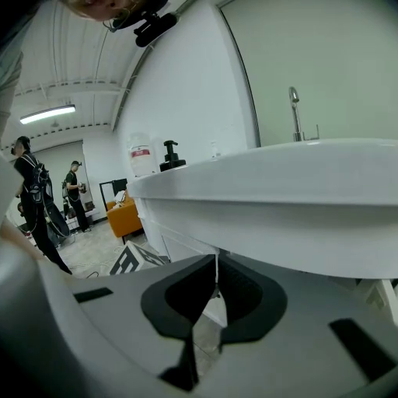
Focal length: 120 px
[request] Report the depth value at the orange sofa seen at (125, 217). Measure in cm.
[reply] Roughly 157.1 cm.
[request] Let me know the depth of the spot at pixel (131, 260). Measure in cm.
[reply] Roughly 13.5 cm.
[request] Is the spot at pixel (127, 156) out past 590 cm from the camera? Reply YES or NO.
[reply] NO.
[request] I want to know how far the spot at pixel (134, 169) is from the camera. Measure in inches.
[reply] Roughly 47.2 in.
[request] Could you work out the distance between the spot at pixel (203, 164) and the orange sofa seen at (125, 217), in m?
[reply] Roughly 1.823 m.
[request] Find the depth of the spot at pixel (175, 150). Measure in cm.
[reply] Roughly 101.7 cm.
